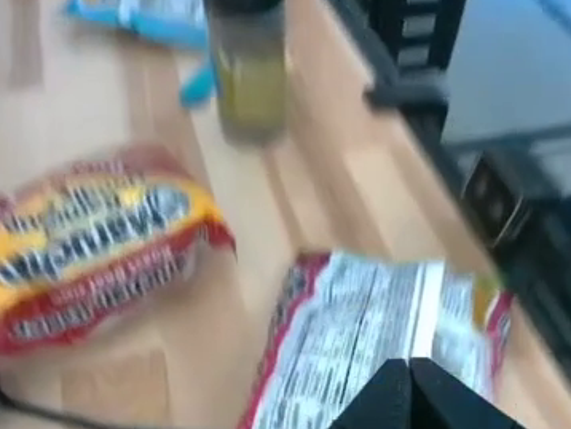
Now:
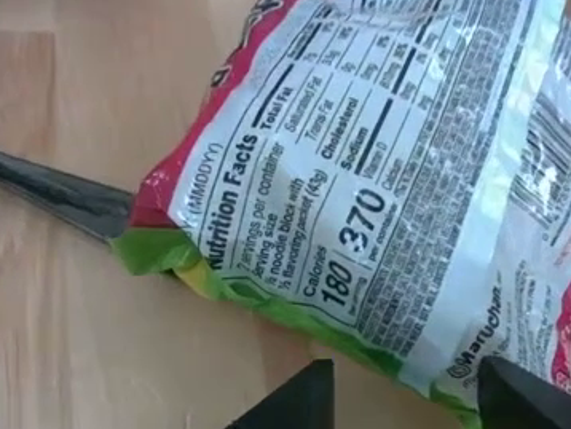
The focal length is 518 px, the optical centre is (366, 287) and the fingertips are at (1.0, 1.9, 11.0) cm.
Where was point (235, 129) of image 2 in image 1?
[276, 399]
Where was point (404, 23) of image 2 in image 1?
[352, 312]
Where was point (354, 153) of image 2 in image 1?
[336, 397]
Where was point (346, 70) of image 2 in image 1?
[325, 355]
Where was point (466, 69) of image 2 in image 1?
[388, 334]
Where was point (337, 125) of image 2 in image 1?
[325, 385]
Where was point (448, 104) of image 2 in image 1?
[381, 358]
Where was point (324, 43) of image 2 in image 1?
[312, 341]
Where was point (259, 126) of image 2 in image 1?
[287, 395]
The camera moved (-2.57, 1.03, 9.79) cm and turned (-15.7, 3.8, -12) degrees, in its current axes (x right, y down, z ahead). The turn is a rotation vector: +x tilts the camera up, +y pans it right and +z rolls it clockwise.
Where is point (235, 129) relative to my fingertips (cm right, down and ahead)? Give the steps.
In image 1: (276, 399)
Lens distortion: small
Corrected for the turn = (276, 399) rotated by (15.7, -3.8, 12) degrees = (235, 232)
Parallax in y = 232 - 129 = 103 px
Pixels from centre = 232 - 287 = -55 px
Depth = (focal length × move down - pixels from centre × move ahead) / parallax = (518 × 1.03 - (-55) × 9.79) / 103 = (533.54 - (-538.45)) / 103 = 1071.99 / 103 = 10.4 cm
Right of the camera = (x - centre x) × depth / focal length = (235 - 366) × 10.4 / 518 = -2.6 cm
Down from the camera = (y - centre y) × depth / focal length = (129 - 287) × 10.4 / 518 = -3.2 cm
From the fingertips = (right, down, depth) - fingertips = (-2.6, -3.2, 10.4) - (1.0, 1.9, 11.0) = (-3.6, -5.1, -0.6) cm
Between the fingers? no
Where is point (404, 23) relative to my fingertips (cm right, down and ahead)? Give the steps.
In image 1: (352, 312)
Lens distortion: small
Corrected for the turn = (352, 312) rotated by (15.7, -3.8, 12) degrees = (327, 162)
Parallax in y = 162 - 23 = 139 px
Pixels from centre = 162 - 287 = -125 px
Depth = (focal length × move down - pixels from centre × move ahead) / parallax = (518 × 1.03 - (-125) × 9.79) / 139 = (533.54 - (-1223.75)) / 139 = 1757.29 / 139 = 12.6 cm
Right of the camera = (x - centre x) × depth / focal length = (404 - 366) × 12.6 / 518 = 0.9 cm
Down from the camera = (y - centre y) × depth / focal length = (23 - 287) × 12.6 / 518 = -6.4 cm
From the fingertips = (right, down, depth) - fingertips = (0.9, -6.4, 12.6) - (1.0, 1.9, 11.0) = (-0.1, -8.3, 1.6) cm
Between the fingers? no
